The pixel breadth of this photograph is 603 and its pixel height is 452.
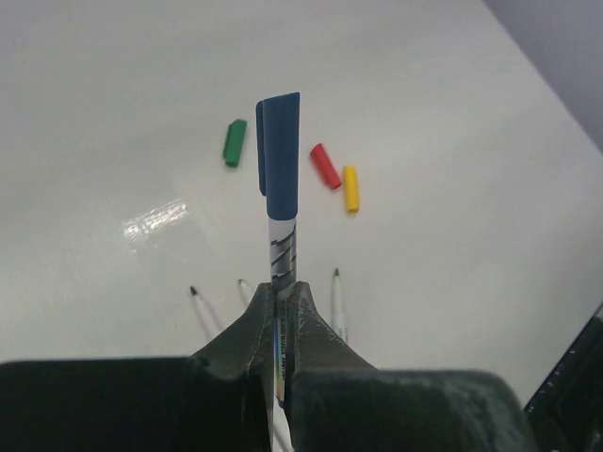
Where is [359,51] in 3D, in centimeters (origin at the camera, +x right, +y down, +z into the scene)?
(5.8, -19.4, 39.7)

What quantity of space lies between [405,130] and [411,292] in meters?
0.170

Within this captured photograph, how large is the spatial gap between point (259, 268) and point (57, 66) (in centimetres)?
21.7

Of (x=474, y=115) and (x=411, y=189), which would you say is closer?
(x=411, y=189)

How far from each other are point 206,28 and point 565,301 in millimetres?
448

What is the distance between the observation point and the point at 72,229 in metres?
0.241

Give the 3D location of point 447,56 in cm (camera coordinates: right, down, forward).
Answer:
(17.4, -21.4, 44.9)

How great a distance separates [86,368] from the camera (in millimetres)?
35

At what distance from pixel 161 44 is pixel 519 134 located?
41.1 centimetres

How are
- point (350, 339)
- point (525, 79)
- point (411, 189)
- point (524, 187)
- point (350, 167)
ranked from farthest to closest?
point (525, 79)
point (524, 187)
point (411, 189)
point (350, 167)
point (350, 339)

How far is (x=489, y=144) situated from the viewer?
0.419 meters

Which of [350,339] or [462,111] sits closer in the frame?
[350,339]

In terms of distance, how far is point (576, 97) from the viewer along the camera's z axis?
1.721ft

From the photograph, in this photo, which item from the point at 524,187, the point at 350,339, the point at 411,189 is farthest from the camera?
the point at 524,187

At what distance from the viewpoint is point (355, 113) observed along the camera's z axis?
0.363 meters

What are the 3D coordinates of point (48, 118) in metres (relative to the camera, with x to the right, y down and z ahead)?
(-0.185, -0.080, 0.260)

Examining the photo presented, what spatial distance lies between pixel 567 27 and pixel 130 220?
0.605 metres

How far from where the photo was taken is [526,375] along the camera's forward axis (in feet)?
1.072

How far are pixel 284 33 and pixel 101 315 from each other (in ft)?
1.008

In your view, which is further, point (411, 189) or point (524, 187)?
point (524, 187)

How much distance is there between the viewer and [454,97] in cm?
42.7

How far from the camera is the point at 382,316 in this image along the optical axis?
29.7cm

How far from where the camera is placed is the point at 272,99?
0.353 ft
